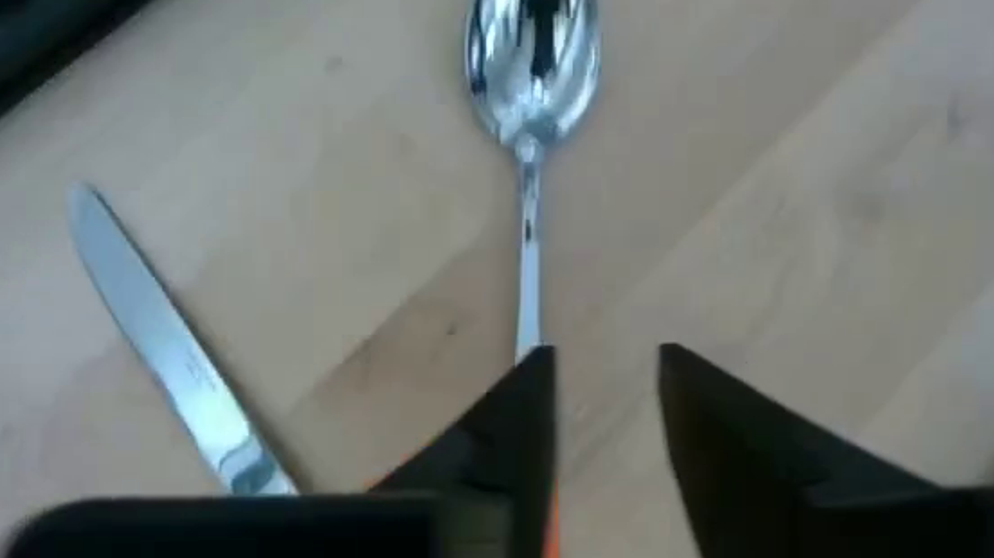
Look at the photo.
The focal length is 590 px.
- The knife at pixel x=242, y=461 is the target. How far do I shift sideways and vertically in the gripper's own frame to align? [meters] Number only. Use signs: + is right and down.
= [-0.099, 0.057]
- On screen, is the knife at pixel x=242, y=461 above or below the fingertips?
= below
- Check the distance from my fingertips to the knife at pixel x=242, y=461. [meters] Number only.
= 0.122
